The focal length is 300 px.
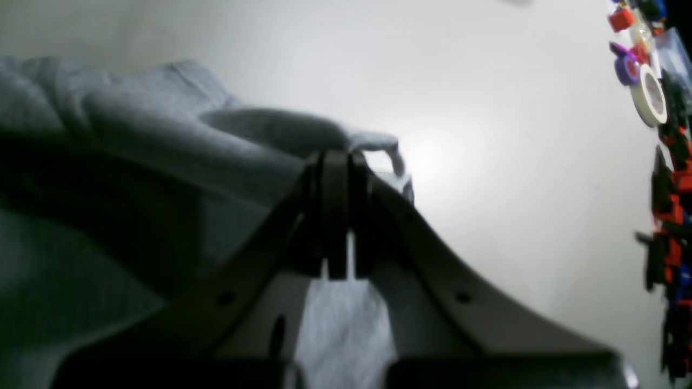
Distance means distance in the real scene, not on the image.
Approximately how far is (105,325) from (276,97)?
179mm

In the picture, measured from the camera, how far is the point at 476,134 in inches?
13.39

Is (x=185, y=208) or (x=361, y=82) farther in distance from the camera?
(x=361, y=82)

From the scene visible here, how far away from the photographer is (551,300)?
0.359 meters

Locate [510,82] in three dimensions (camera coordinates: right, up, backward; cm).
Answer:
(21.3, 14.6, -38.4)

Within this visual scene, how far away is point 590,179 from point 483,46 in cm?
26.2

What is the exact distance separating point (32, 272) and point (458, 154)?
1.099ft

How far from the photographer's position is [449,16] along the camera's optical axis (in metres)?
0.348

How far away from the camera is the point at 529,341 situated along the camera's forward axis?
0.046 m

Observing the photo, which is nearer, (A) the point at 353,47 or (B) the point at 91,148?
(B) the point at 91,148

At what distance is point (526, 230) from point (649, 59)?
0.517 m

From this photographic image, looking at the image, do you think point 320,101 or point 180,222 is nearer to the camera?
point 180,222

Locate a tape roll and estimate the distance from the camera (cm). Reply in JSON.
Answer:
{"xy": [651, 94], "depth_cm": 54.1}

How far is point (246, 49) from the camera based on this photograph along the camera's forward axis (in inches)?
9.05

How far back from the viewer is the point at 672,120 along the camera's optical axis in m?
0.559

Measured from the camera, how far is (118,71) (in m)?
0.187

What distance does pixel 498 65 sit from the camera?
377mm

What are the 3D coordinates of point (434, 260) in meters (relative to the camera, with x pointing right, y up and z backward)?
(0.020, -0.015, -0.068)
